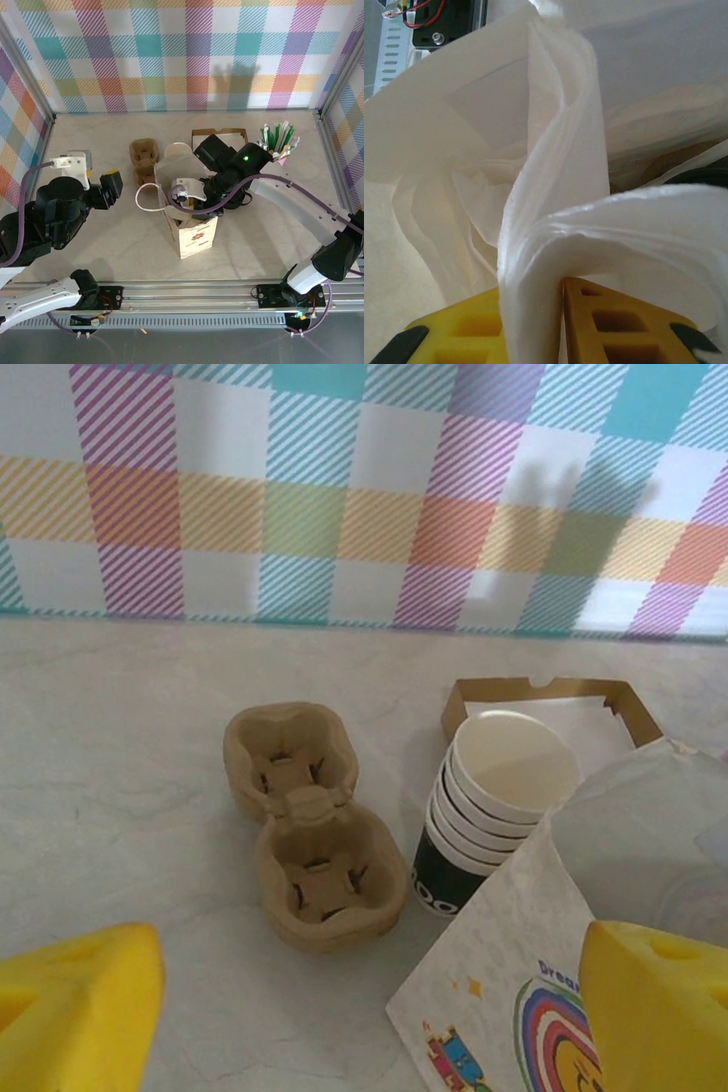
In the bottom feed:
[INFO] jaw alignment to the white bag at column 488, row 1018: right 6.2 cm and down 19.2 cm
